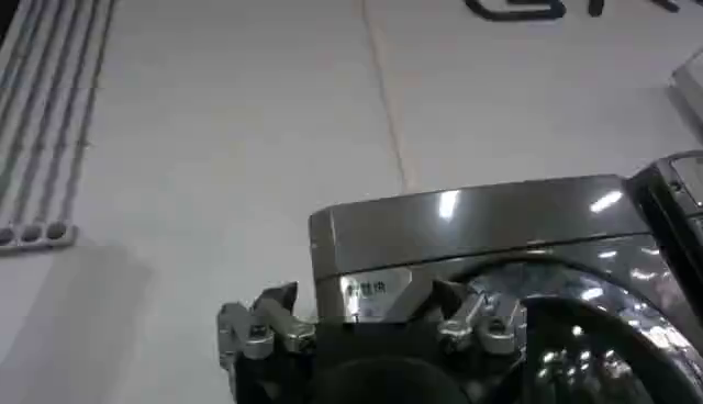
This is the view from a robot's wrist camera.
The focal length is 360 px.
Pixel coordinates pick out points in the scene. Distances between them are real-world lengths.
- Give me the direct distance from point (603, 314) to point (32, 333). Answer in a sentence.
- Measured point to point, point (603, 314) and point (32, 333) are 1.562 m apart.
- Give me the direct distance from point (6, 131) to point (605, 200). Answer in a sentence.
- Measured point to point, point (6, 131) and point (605, 200) are 2.157 m apart.
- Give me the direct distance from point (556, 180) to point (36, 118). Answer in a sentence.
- Measured point to point, point (556, 180) and point (36, 118) are 2.010 m apart.
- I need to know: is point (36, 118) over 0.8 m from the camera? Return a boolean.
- true
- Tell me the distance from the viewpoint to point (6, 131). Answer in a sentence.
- From the look of it, point (6, 131) is 1.534 m from the camera.
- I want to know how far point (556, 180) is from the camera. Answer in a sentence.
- Point (556, 180) has a depth from the camera of 0.710 m.
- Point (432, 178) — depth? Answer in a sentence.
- The distance between the lens and point (432, 178) is 1.526 m.
